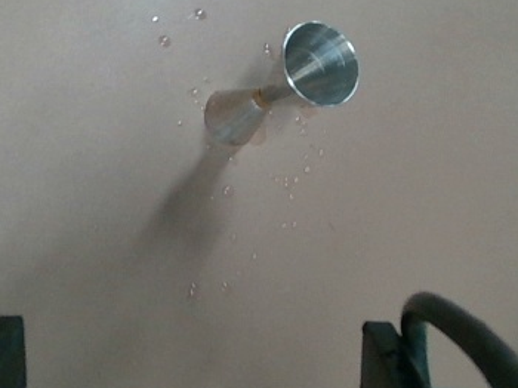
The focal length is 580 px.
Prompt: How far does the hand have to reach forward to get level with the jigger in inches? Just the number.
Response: 6.8

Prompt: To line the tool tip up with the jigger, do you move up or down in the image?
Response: up

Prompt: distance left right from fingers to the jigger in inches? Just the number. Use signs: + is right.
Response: 2.4

